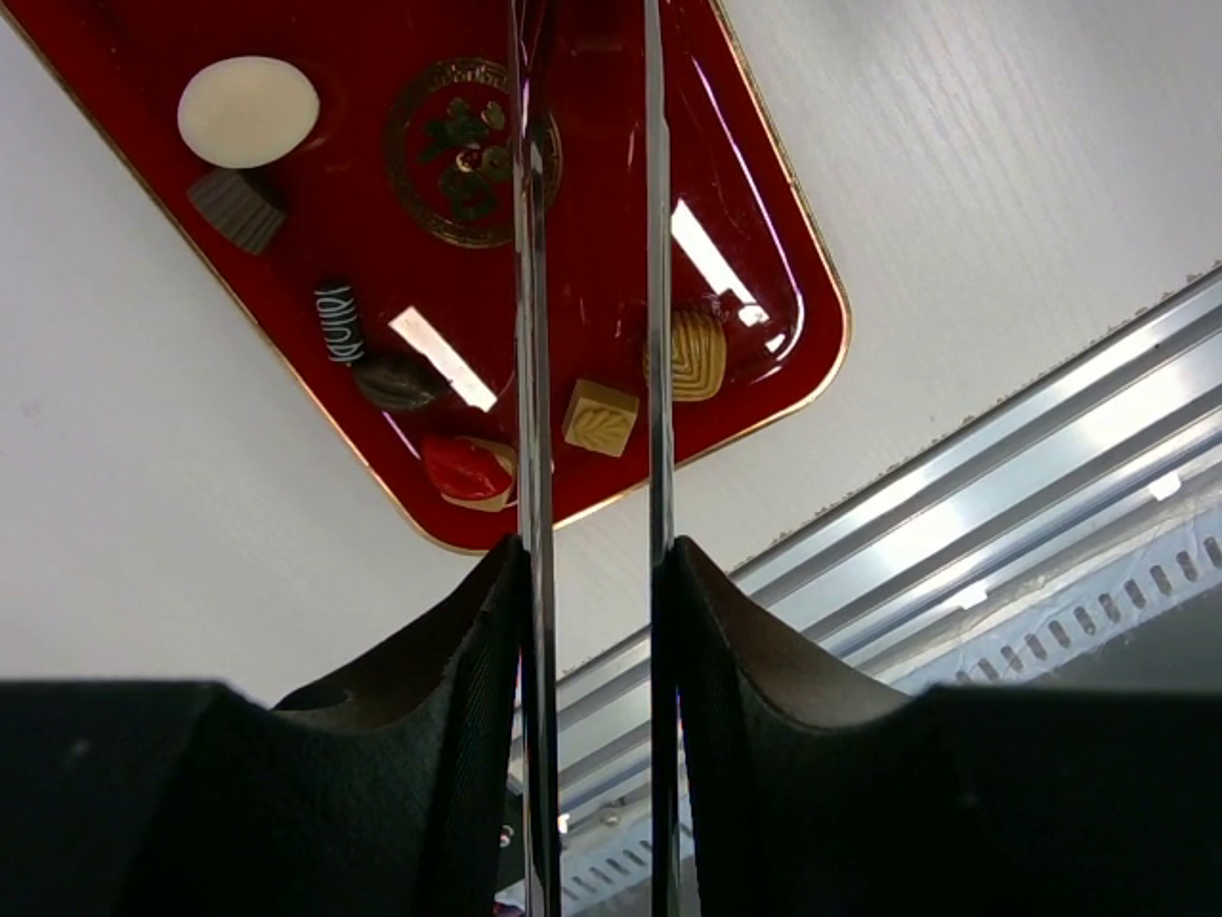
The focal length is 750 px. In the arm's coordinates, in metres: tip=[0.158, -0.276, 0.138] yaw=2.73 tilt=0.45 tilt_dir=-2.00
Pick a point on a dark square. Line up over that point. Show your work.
Dark square: at (237, 205)
Going straight down, the gripper lands at: (595, 364)
Error right in the image: about -0.107 m
Error up in the image: about 0.056 m
Image right, in the arm's axes = (cos(yaw), sin(yaw)) = (cos(2.73), sin(2.73)) = (-0.916, 0.400)
Image up, in the arm's axes = (-sin(yaw), cos(yaw)) = (-0.400, -0.916)
Move = error right * image right + error up * image up = -0.107 * (-0.916, 0.400) + 0.056 * (-0.400, -0.916) = (0.076, -0.094) m
Goal = tip + move = (0.158, -0.276) + (0.076, -0.094) = (0.234, -0.370) m
Length of the move = sqrt(0.076^2 + (-0.094)^2) = 0.121 m
Already lined up (within 0.02 m)? 0.121 >= 0.02, so no
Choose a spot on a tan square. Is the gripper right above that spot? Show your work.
Tan square: at (600, 419)
Going straight down, the gripper lands at: (595, 364)
Error right in the image: about 0.002 m
Error up in the image: about -0.017 m
Image right, in the arm's axes = (cos(yaw), sin(yaw)) = (cos(2.73), sin(2.73)) = (-0.916, 0.400)
Image up, in the arm's axes = (-sin(yaw), cos(yaw)) = (-0.400, -0.916)
Move = error right * image right + error up * image up = 0.002 * (-0.916, 0.400) + (-0.017) * (-0.400, -0.916) = (0.005, 0.016) m
Goal = tip + move = (0.158, -0.276) + (0.005, 0.016) = (0.163, -0.260) m
Length of the move = sqrt(0.005^2 + 0.016^2) = 0.017 m
Lined up (within 0.02 m)? 0.017 < 0.02, so yes
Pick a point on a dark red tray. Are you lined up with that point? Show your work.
Dark red tray: at (755, 249)
Going straight down, the gripper lands at: (595, 364)
Error right in the image: about 0.054 m
Error up in the image: about 0.040 m
Image right, in the arm's axes = (cos(yaw), sin(yaw)) = (cos(2.73), sin(2.73)) = (-0.916, 0.400)
Image up, in the arm's axes = (-sin(yaw), cos(yaw)) = (-0.400, -0.916)
Move = error right * image right + error up * image up = 0.054 * (-0.916, 0.400) + 0.040 * (-0.400, -0.916) = (-0.065, -0.015) m
Goal = tip + move = (0.158, -0.276) + (-0.065, -0.015) = (0.093, -0.291) m
Length of the move = sqrt((-0.065)^2 + (-0.015)^2) = 0.067 m
Lined up (within 0.02 m)? 0.067 >= 0.02, so no
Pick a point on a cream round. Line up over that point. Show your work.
Cream round: at (249, 107)
Going straight down, the gripper lands at: (595, 364)
Error right in the image: about -0.098 m
Error up in the image: about 0.082 m
Image right, in the arm's axes = (cos(yaw), sin(yaw)) = (cos(2.73), sin(2.73)) = (-0.916, 0.400)
Image up, in the arm's axes = (-sin(yaw), cos(yaw)) = (-0.400, -0.916)
Move = error right * image right + error up * image up = -0.098 * (-0.916, 0.400) + 0.082 * (-0.400, -0.916) = (0.057, -0.114) m
Goal = tip + move = (0.158, -0.276) + (0.057, -0.114) = (0.215, -0.390) m
Length of the move = sqrt(0.057^2 + (-0.114)^2) = 0.127 m
Already lined up (within 0.02 m)? 0.127 >= 0.02, so no
